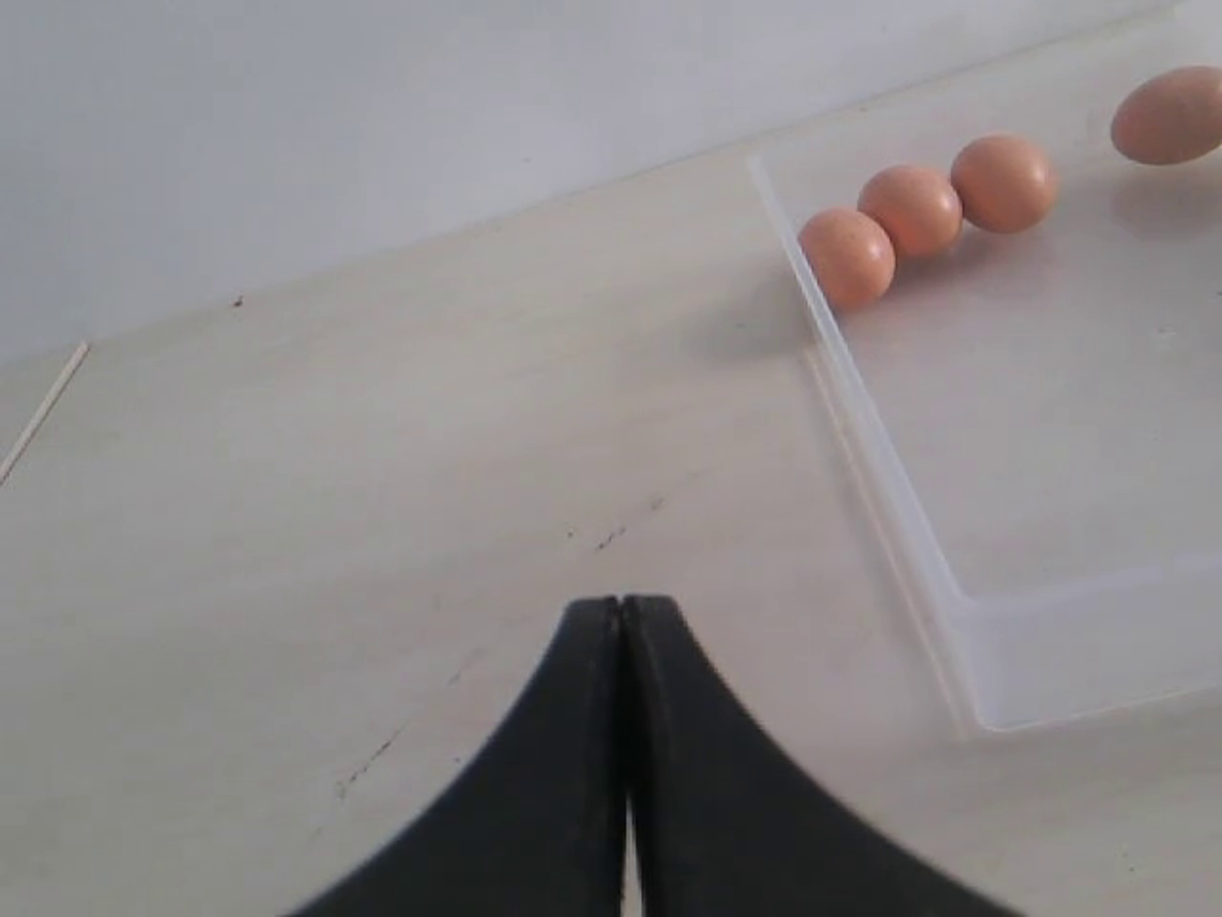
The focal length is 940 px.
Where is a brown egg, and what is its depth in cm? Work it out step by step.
Position in the image: (1003, 176)
Edges: (1004, 136), (1004, 232)
Apparent span = 232 − 136 = 96 px
Actual span ≈ 4.4 cm
Distance = focal length × actual span ÷ apparent span = 940 × 4.4 ÷ 96 = 43.1 cm
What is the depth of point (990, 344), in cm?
40.4
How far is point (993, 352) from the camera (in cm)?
39.9
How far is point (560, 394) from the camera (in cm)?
46.4
